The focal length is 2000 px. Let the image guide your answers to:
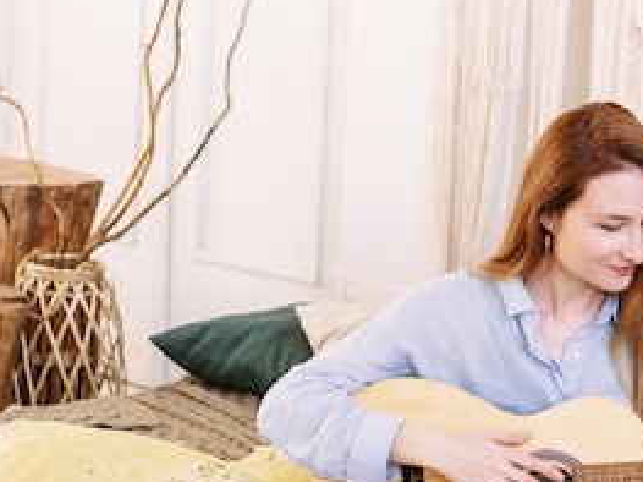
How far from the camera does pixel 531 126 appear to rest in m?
3.92

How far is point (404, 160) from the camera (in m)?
4.19

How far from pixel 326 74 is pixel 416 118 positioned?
0.36 metres

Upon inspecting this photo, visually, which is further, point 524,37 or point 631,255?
point 524,37

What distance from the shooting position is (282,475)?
279 centimetres

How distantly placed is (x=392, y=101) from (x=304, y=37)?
1.22 feet

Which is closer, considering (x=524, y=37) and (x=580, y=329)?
(x=580, y=329)

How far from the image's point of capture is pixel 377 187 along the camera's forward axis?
425 cm

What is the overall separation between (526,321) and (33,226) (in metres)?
1.69

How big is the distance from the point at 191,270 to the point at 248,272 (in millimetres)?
197

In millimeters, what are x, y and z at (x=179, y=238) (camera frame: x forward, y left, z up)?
(4832, 342, 6)

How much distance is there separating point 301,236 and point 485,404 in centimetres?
196

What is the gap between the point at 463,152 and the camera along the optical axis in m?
4.01

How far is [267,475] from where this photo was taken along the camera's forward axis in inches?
110

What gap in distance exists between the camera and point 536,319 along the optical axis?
2.66 meters

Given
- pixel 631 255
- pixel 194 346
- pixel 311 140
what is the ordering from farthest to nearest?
pixel 311 140 > pixel 194 346 > pixel 631 255

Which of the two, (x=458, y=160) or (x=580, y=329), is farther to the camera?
(x=458, y=160)

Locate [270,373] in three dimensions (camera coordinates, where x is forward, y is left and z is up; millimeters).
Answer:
(3629, 93, -240)

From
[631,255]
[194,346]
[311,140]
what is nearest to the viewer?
[631,255]

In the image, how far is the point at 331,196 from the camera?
14.7ft

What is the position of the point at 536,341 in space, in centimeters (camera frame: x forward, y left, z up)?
(264, -28, -13)

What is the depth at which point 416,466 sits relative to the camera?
8.33 ft

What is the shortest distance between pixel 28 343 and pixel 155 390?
0.33 metres
